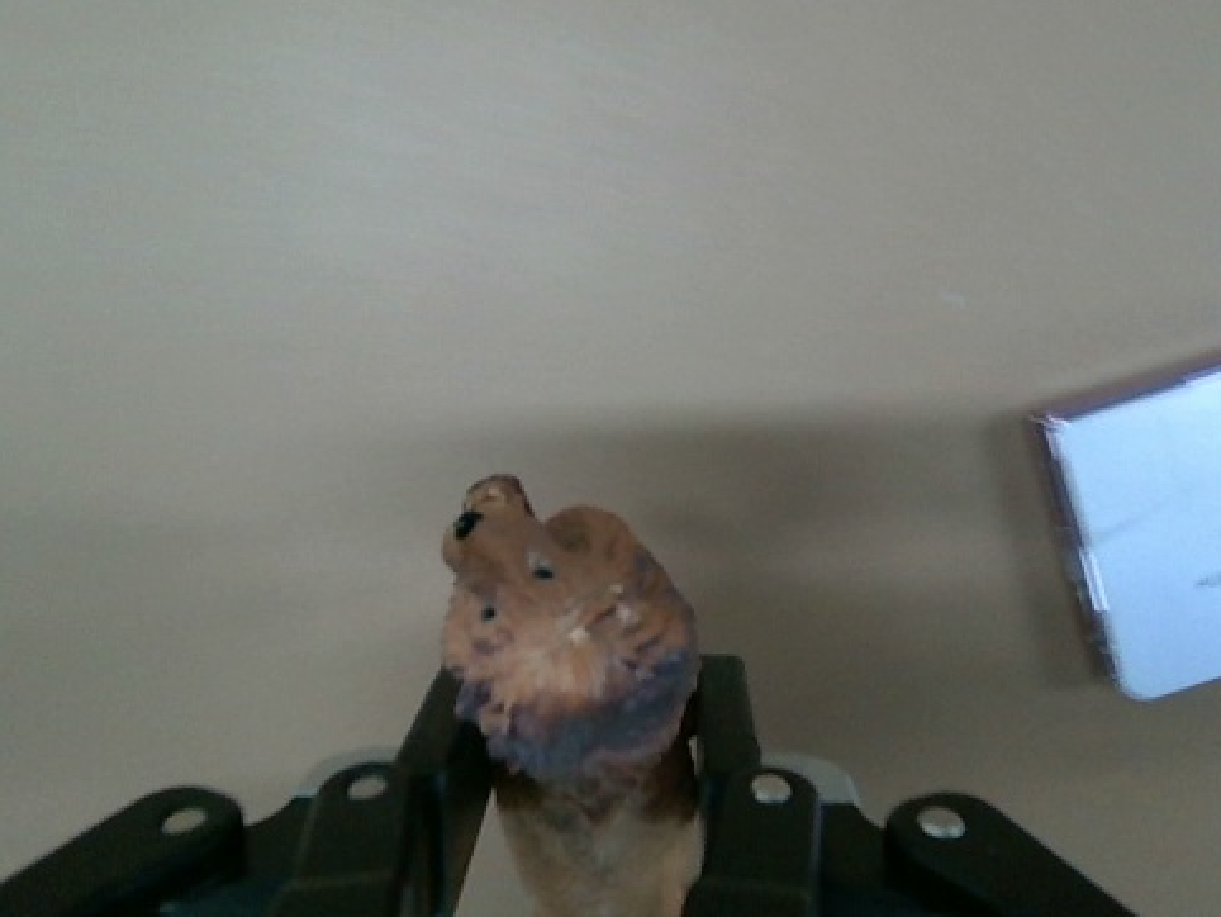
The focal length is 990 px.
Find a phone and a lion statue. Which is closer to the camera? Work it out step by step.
Phone: at (1204, 523), depth ≈ 27.4 cm
Lion statue: at (563, 642), depth ≈ 13.4 cm
Compare the depths: 13.4 < 27.4
Closer to the camera: lion statue
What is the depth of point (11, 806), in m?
0.287
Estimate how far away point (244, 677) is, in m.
0.287
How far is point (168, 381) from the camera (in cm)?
28.1
